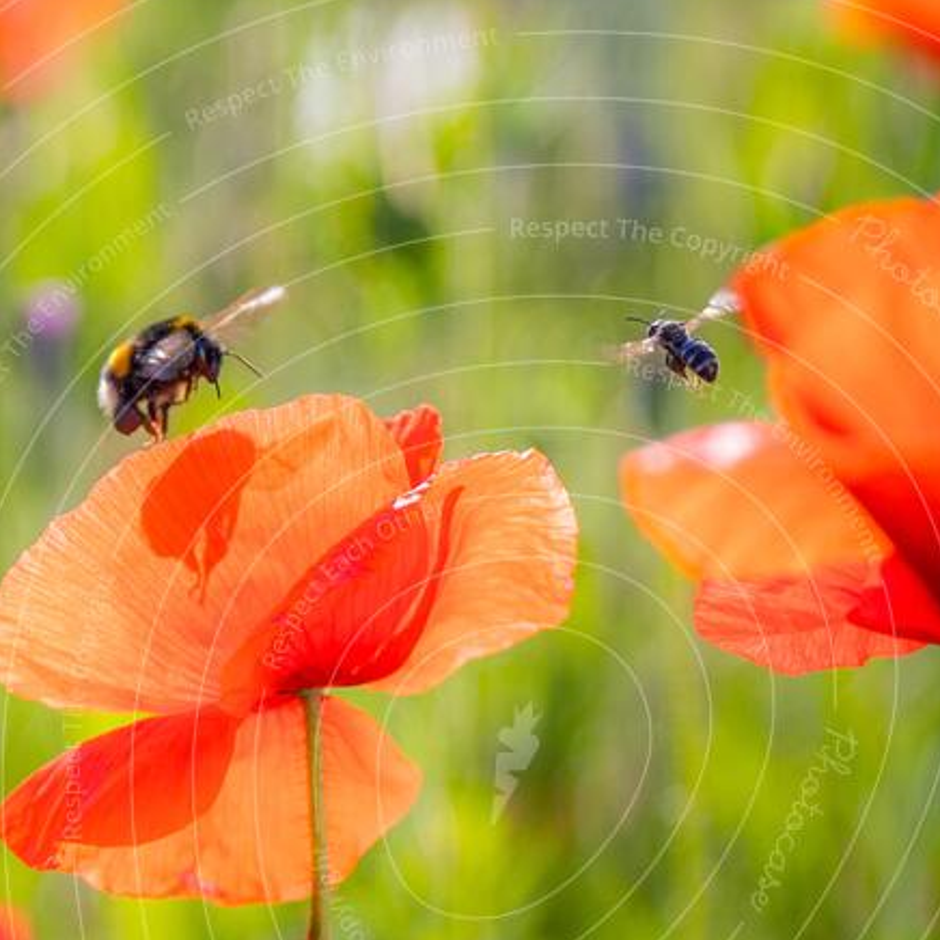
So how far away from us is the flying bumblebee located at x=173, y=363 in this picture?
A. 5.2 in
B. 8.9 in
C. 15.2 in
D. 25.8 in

C. 15.2 in

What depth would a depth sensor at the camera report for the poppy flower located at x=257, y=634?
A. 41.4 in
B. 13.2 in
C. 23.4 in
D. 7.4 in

B. 13.2 in

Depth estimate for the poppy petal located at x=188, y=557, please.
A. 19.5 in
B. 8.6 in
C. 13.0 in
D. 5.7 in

C. 13.0 in

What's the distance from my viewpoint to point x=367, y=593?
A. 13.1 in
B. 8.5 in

A. 13.1 in

